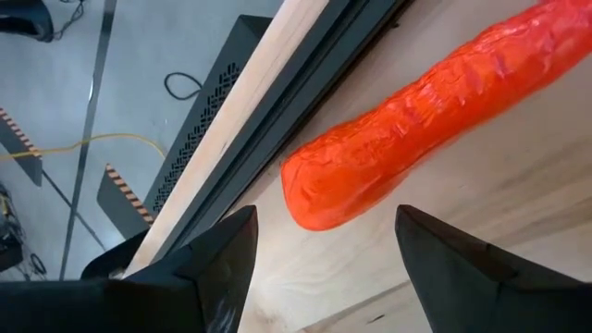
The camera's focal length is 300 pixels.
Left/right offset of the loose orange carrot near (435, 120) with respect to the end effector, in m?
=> Right 0.035m
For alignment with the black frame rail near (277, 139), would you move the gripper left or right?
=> Left
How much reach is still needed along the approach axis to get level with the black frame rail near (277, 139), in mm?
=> Approximately 48mm
